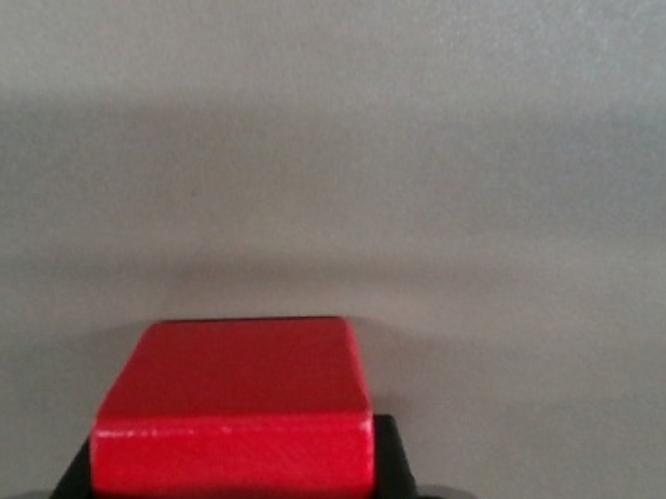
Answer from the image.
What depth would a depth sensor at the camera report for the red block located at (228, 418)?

12.6 cm

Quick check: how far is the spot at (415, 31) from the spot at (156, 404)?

9.2 cm

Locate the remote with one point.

no remote in this image

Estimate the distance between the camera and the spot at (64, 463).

16.8 cm

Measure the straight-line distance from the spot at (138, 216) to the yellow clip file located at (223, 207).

not in the image

